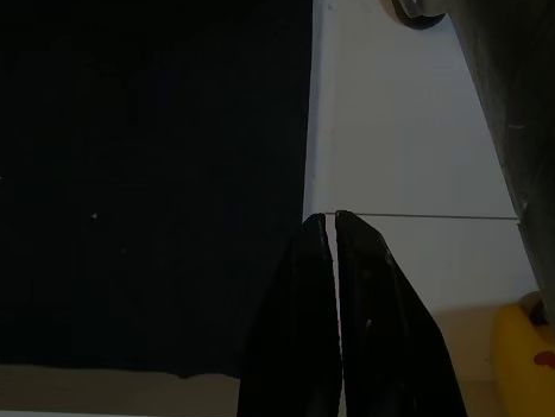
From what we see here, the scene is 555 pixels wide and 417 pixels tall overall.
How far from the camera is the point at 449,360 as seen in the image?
6.9 cm

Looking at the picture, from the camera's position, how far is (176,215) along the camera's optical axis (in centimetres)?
40.7

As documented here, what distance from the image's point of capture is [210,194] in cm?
40.1

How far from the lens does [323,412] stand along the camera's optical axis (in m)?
0.071

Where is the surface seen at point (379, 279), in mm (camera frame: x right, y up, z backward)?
(17, -12, -78)

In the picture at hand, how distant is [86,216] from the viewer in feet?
1.334

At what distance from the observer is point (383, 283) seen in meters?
0.077

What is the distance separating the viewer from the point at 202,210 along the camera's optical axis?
0.406 m

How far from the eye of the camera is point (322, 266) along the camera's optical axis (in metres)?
0.083

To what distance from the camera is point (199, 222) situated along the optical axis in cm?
41.0
